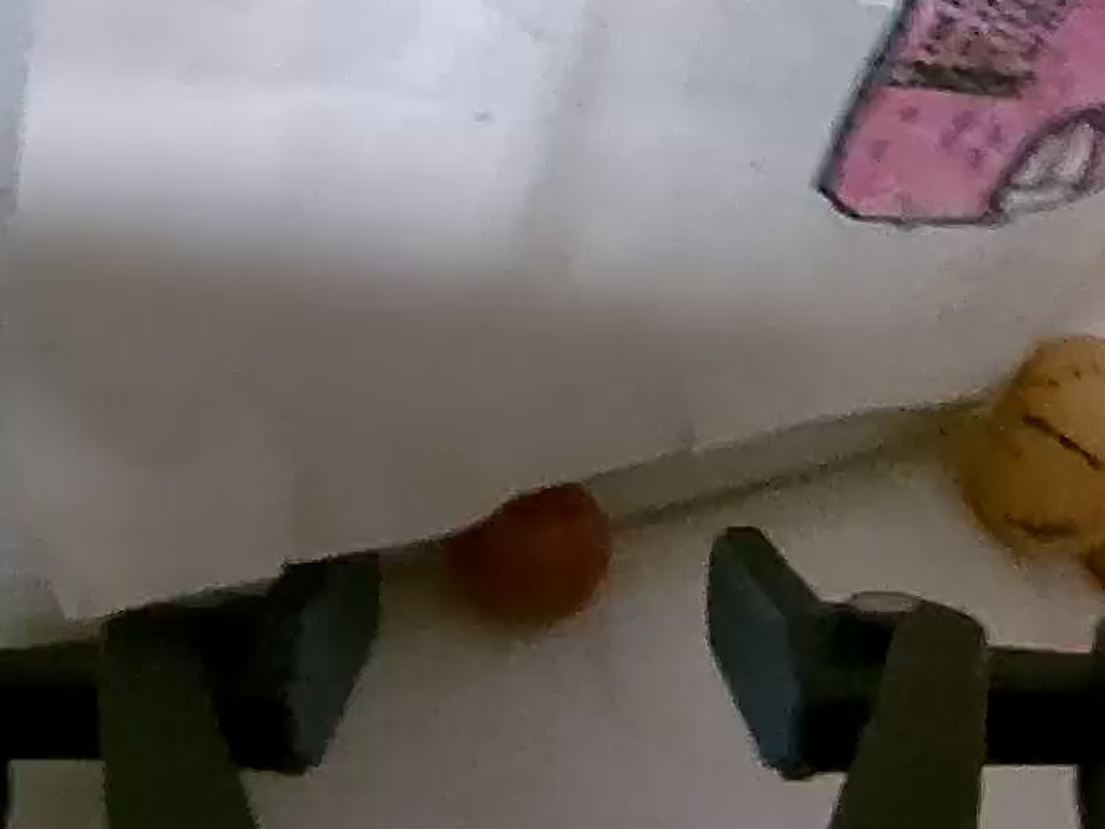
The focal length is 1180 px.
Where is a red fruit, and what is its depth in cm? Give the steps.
Position in the image: (531, 553)
Opposite edges: (461, 608), (610, 518)
Span in the image = √((610 − 461)² + (608 − 518)²) = 174 px
True span ≈ 2.7 cm
Distance = focal length × true span ÷ span in the image = 1180 × 2.7 ÷ 174 = 18.3 cm
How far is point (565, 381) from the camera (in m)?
0.14
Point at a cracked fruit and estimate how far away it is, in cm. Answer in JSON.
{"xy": [1062, 468], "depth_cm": 23.0}
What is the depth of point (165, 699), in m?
0.09
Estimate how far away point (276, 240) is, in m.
0.11
